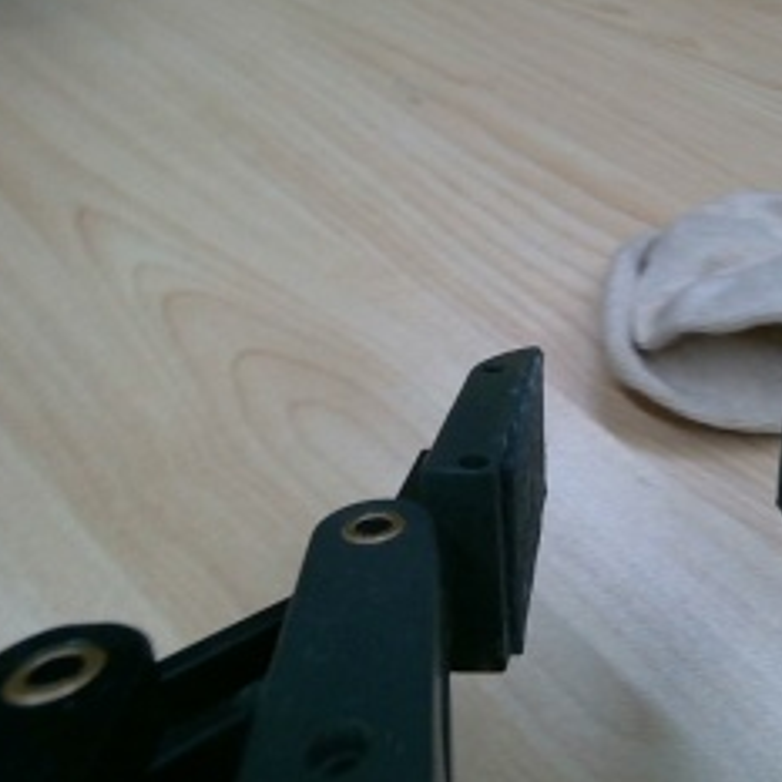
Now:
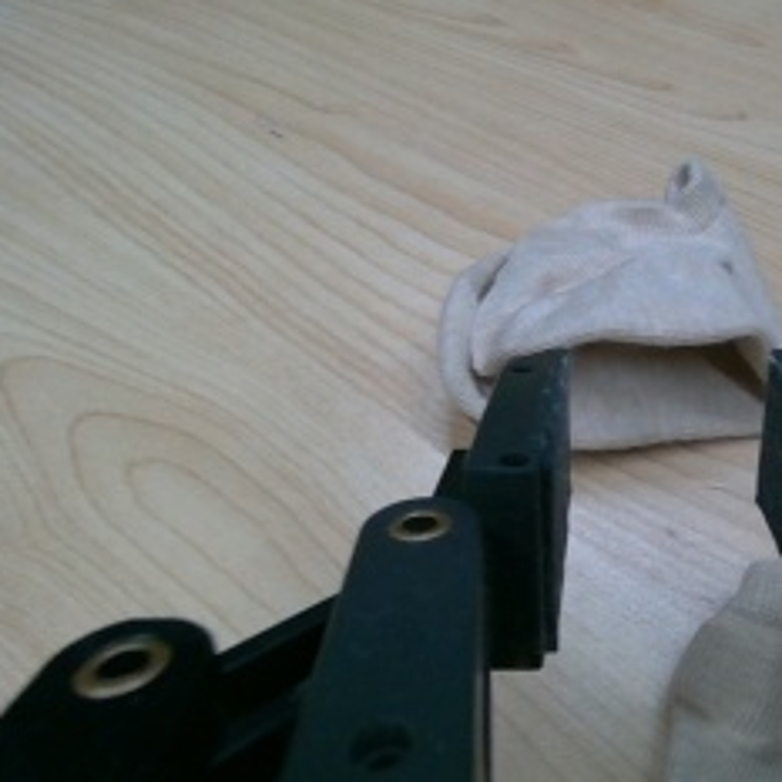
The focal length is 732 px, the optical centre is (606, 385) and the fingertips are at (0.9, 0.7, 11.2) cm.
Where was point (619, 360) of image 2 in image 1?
[772, 347]
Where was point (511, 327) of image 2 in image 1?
[682, 303]
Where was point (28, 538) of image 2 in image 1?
[201, 465]
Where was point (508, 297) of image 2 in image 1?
[672, 274]
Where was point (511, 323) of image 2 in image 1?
[681, 300]
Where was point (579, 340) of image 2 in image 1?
[755, 321]
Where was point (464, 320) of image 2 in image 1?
[626, 293]
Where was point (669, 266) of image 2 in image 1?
out of view
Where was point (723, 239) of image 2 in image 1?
out of view
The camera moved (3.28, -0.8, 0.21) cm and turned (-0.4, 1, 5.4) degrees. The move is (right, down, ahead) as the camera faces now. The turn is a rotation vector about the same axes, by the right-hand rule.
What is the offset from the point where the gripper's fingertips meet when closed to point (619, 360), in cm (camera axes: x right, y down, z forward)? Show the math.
Match in image 1: (772, 347)
Lens distortion: small
Corrected for the turn = (772, 347) rotated by (0.4, -1, -5.4) degrees = (754, 327)
Parallax in x = 754 - 619 = 135 px
Pixels from centre = 754 - 606 = 148 px
Depth = (focal length × move right - pixels from centre × move ahead) / parallax = (732 × 3.28 - 148 × 0.21) / 135 = (2400.96 - 31.08) / 135 = 2369.88 / 135 = 17.6 cm
Right of the camera = (x - centre x) × depth / focal length = (619 - 606) × 17.6 / 732 = 0.3 cm
Down from the camera = (y - centre y) × depth / focal length = (360 - 385) × 17.6 / 732 = -0.6 cm
Offset = (right, down, depth) - fingertips = (0.3, -0.6, 17.6) - (0.9, 0.7, 11.2) = (-0.6, -1.3, 6.4) cm
Would the fingertips close on that exact spot? no
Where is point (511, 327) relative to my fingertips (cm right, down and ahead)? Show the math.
Match in image 1: (682, 303)
Lens distortion: small
Corrected for the turn = (682, 303) rotated by (0.4, -1, -5.4) degrees = (661, 292)
Parallax in x = 661 - 511 = 150 px
Pixels from centre = 661 - 606 = 55 px
Depth = (focal length × move right - pixels from centre × move ahead) / parallax = (732 × 3.28 - 55 × 0.21) / 150 = (2400.96 - 11.55) / 150 = 2389.41 / 150 = 15.9 cm
Right of the camera = (x - centre x) × depth / focal length = (511 - 606) × 15.9 / 732 = -2.1 cm
Down from the camera = (y - centre y) × depth / focal length = (327 - 385) × 15.9 / 732 = -1.3 cm
Offset = (right, down, depth) - fingertips = (-2.1, -1.3, 15.9) - (0.9, 0.7, 11.2) = (-3.0, -2.0, 4.7) cm
Would the fingertips close on that exact spot? no
